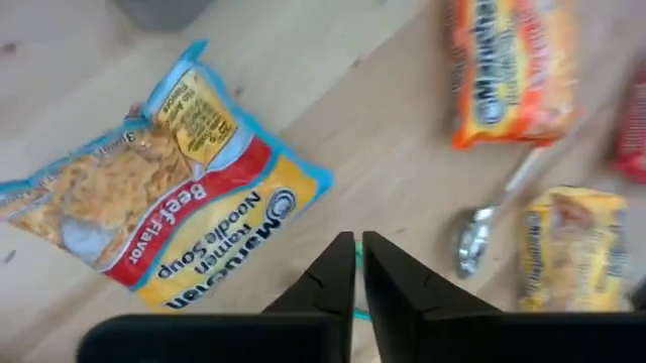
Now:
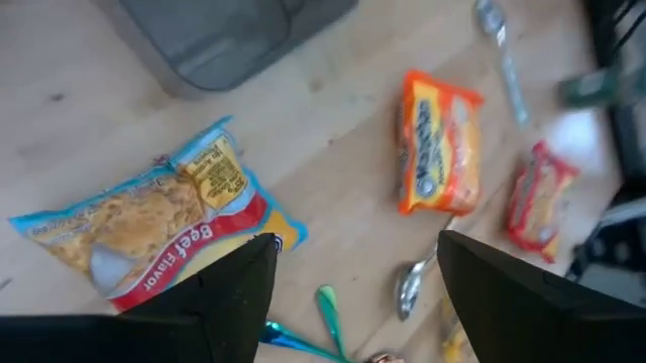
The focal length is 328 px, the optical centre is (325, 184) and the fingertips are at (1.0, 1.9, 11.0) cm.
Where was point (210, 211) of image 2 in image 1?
[197, 167]
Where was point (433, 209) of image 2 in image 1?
[502, 139]
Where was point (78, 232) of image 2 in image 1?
[39, 203]
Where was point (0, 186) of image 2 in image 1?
out of view
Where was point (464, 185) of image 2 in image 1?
[550, 102]
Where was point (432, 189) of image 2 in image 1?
[500, 112]
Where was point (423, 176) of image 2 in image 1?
[485, 97]
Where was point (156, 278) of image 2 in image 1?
[141, 250]
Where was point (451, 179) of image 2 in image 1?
[528, 97]
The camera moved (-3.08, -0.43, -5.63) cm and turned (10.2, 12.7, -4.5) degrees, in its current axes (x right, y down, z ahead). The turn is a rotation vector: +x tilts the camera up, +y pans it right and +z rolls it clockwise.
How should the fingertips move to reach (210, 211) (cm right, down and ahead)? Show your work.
Match in image 1: (197, 167)
Lens distortion: small
Corrected for the turn = (197, 167) rotated by (-10.2, -12.7, 4.5) degrees = (102, 213)
Shift in x = 102 - 210 = -108 px
Pixels from centre = 102 - 325 = -223 px
Depth = (focal length * move right - pixels from centre * move ahead) / shift = (328 * (-3.08) - (-223) * (-5.63)) / (-108) = (-1010.24 - 1255.49) / (-108) = -2265.73 / (-108) = 21.0 cm
Right of the camera = (x - centre x) * depth / focal length = (210 - 325) * 21.0 / 328 = -7.4 cm
Down from the camera = (y - centre y) * depth / focal length = (211 - 184) * 21.0 / 328 = 1.7 cm
From the fingertips = (right, down, depth) - fingertips = (-7.4, 1.7, 21.0) - (1.0, 1.9, 11.0) = (-8.4, -0.2, 10.0) cm
Between the fingers? no
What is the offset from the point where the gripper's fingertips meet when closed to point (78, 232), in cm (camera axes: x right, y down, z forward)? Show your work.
Match in image 1: (39, 203)
Lens distortion: small
Corrected for the turn = (39, 203) rotated by (-10.2, -12.7, 4.5) degrees = (-137, 244)
Shift in x = -137 - 78 = -215 px
Pixels from centre = -137 - 325 = -462 px
Depth = (focal length * move right - pixels from centre * move ahead) / shift = (328 * (-3.08) - (-462) * (-5.63)) / (-215) = (-1010.24 - 2601.06) / (-215) = -3611.3 / (-215) = 16.8 cm
Right of the camera: about -12.8 cm
Down from the camera: about 2.5 cm
From the fingertips = (right, down, depth) - fingertips = (-12.8, 2.5, 16.8) - (1.0, 1.9, 11.0) = (-13.8, 0.6, 5.8) cm
Between the fingers? no
